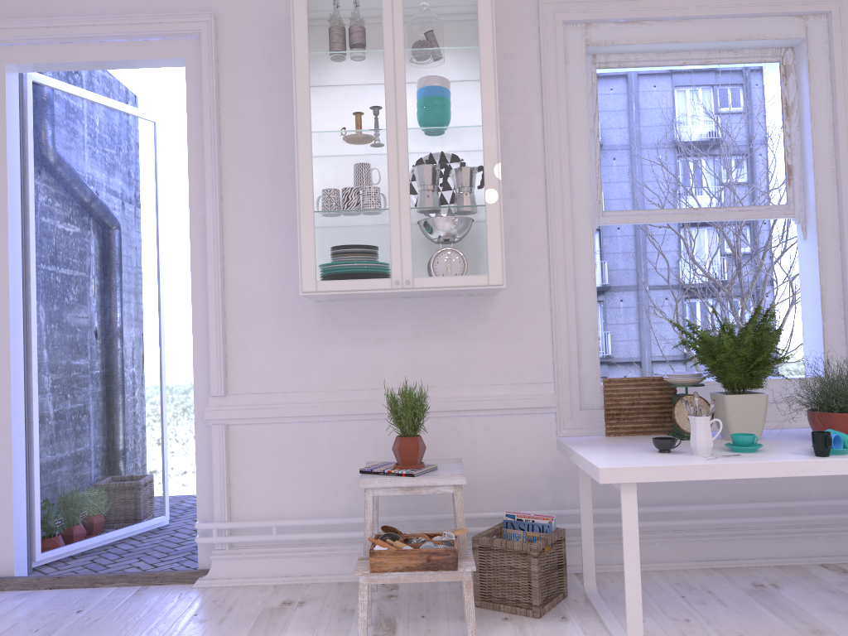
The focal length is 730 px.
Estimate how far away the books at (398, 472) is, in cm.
284.0
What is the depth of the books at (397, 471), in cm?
284.0
